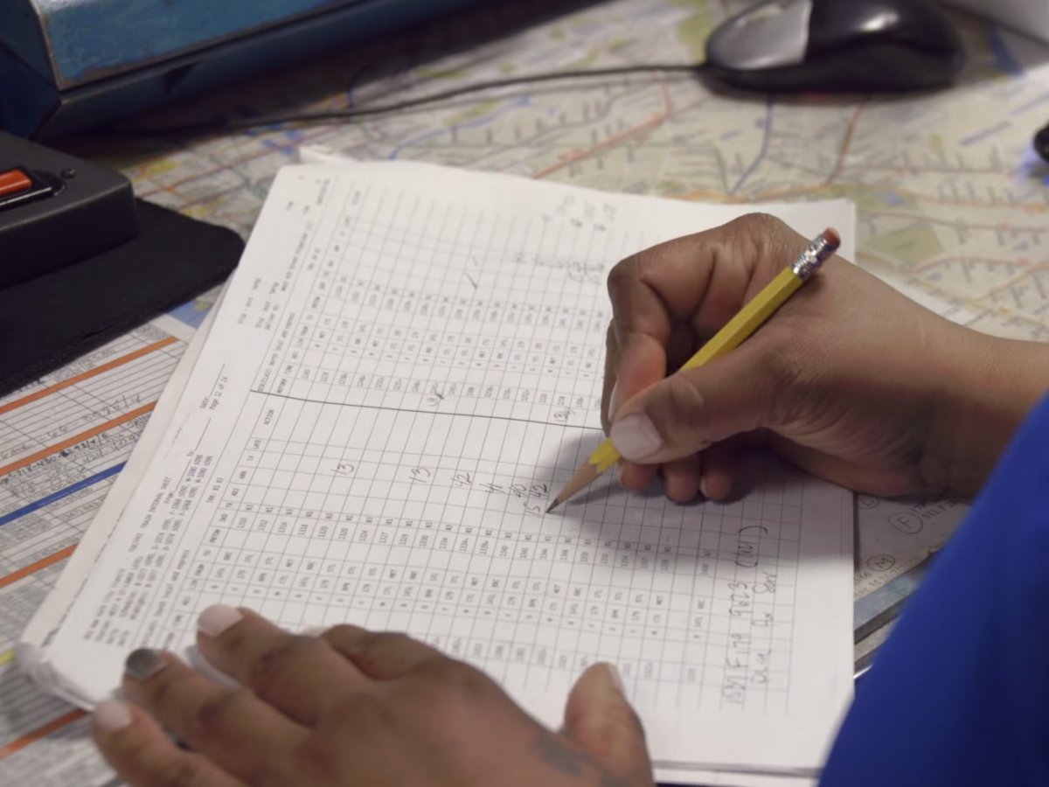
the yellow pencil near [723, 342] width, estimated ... 0.3 inches.
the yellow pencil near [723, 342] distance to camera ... 24.6 inches.
